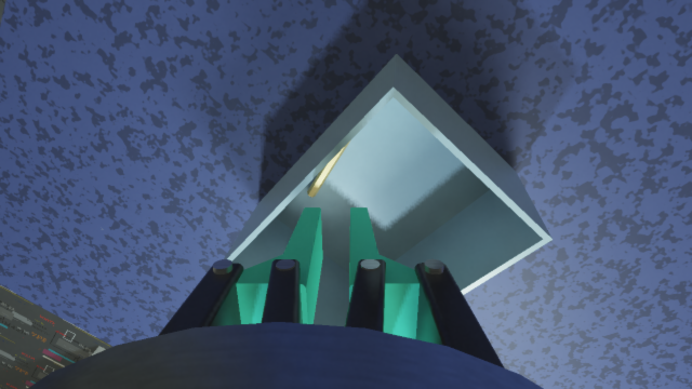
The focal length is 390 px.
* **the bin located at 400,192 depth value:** 7.6 inches
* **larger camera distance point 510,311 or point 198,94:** point 510,311
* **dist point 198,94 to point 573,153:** 6.9 inches
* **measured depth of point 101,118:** 7.7 inches
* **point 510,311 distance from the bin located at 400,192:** 4.1 inches
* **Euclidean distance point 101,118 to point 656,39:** 9.8 inches
